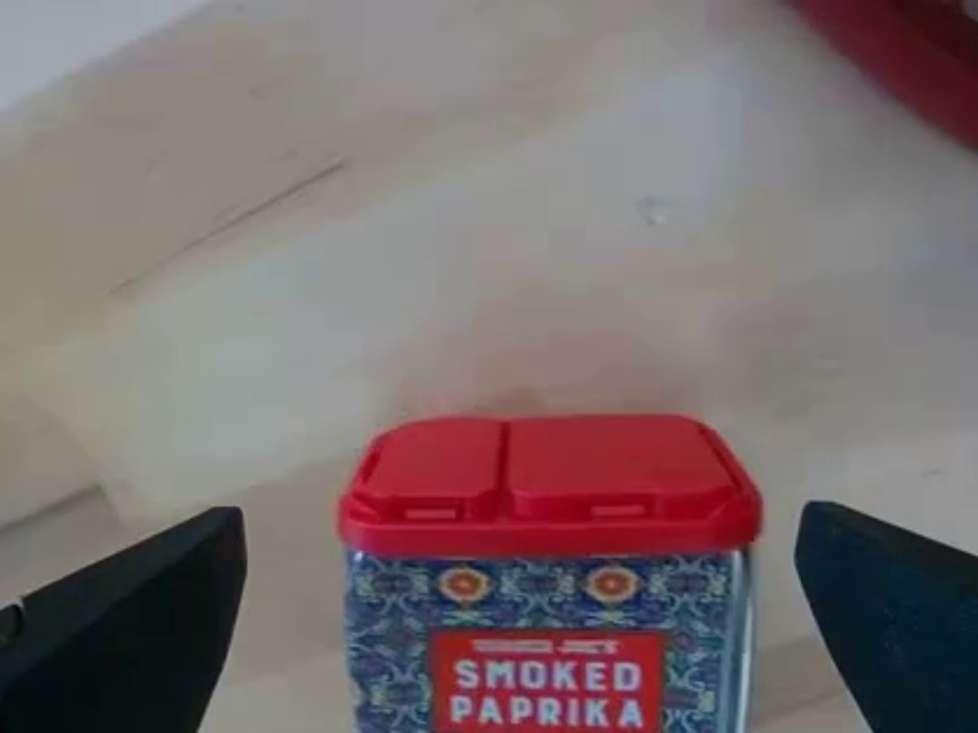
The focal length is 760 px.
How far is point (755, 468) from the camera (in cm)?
15.6
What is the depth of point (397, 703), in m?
0.129
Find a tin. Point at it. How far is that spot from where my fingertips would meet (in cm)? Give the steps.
Where the fingertips would meet: at (544, 548), depth ≈ 10.9 cm
Tin: at (549, 619), depth ≈ 12.1 cm
Forward = object depth − fingertip depth = 12.1 − 10.9 = 1.2 cm
Right of the fingertips ≈ 0.2 cm
Down from the fingertips ≈ 1.4 cm
Total distance = √(forward² + right² + down²) = √(1.2² + 0.2² + 1.4²) = 1.9 cm
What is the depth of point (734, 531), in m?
0.113
